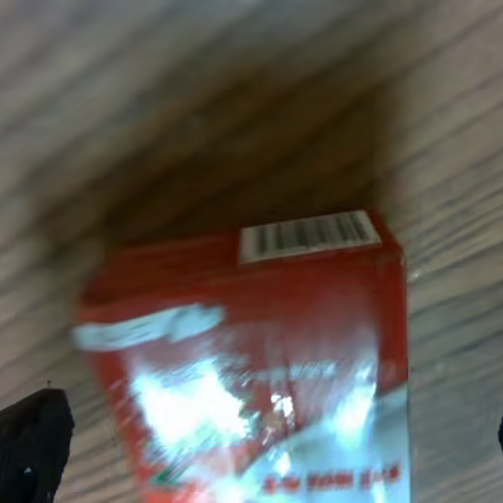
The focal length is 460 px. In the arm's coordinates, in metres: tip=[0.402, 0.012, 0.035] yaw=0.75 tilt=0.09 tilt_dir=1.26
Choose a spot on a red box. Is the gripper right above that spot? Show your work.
Red box: at (242, 333)
Spot straight below the gripper: (278, 413)
Gap right in the picture ≈ -0.007 m
Gap up in the picture ≈ 0.019 m
Picture right, in the arm's axes = (cos(yaw), sin(yaw)) = (cos(0.75), sin(0.75)) = (0.732, 0.682)
Picture up, in the arm's axes = (-sin(yaw), cos(yaw)) = (-0.682, 0.732)
Move = gap right · picture right + gap up · picture up = -0.007 · (0.732, 0.682) + 0.019 · (-0.682, 0.732) = (-0.018, 0.009) m
New position = tip + move = (0.402, 0.012) + (-0.018, 0.009) = (0.384, 0.021) m
Length of the move = √((-0.018)² + 0.009²) = 0.02012 m
Lined up (within 0.02 m)? 0.02012 ≥ 0.02, so no
